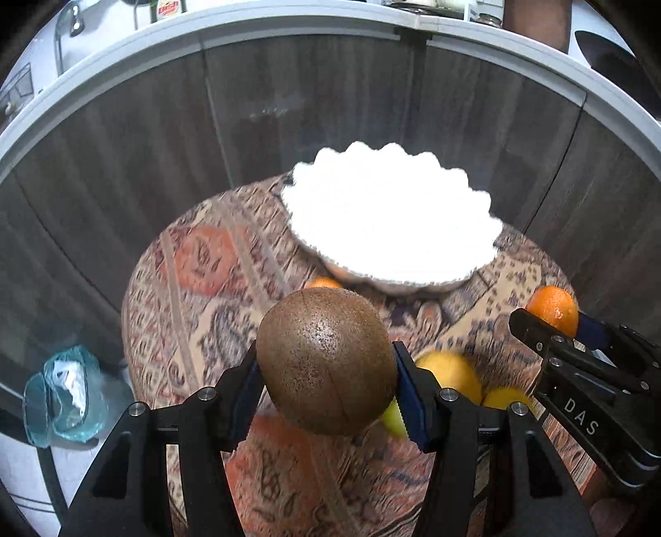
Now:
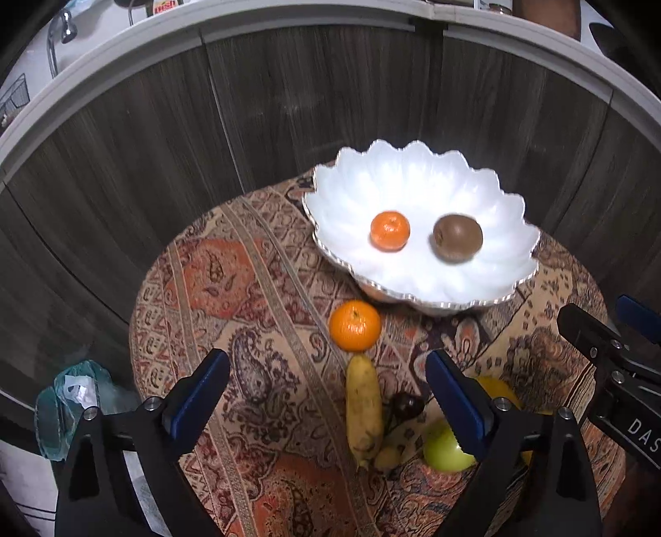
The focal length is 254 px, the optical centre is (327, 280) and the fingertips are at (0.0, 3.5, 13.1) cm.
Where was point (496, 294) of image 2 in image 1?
[451, 276]
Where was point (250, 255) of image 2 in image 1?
[234, 241]
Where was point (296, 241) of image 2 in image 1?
[277, 230]
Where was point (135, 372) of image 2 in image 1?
[125, 345]
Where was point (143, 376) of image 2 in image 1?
[132, 348]
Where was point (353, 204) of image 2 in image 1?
[329, 198]
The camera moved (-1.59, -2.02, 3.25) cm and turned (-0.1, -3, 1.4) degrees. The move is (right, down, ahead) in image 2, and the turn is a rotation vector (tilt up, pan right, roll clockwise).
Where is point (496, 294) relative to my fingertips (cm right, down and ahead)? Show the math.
Same point in image 1: (451, 276)
Lens distortion: too large to triangulate
Depth by eye ≈ 20.5 cm
Right of the camera ≈ 16.2 cm
Down from the camera ≈ 1.4 cm
From the fingertips = (right, down, depth) - fingertips = (16.2, 1.4, 20.5) - (0.0, 3.5, 13.1) = (16.2, -2.1, 7.4) cm
Would the fingertips close on that exact spot? no
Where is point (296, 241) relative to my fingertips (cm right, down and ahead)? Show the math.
Same point in image 1: (277, 230)
Lens distortion: too large to triangulate
Depth by eye ≈ 31.9 cm
Right of the camera = (x - centre x) · depth / focal length = (296 - 327) · 31.9 / 254 = -3.9 cm
Down from the camera = (y - centre y) · depth / focal length = (241 - 280) · 31.9 / 254 = -4.9 cm
From the fingertips = (right, down, depth) - fingertips = (-3.9, -4.9, 31.9) - (0.0, 3.5, 13.1) = (-3.9, -8.4, 18.8) cm
Would the fingertips close on that exact spot? no
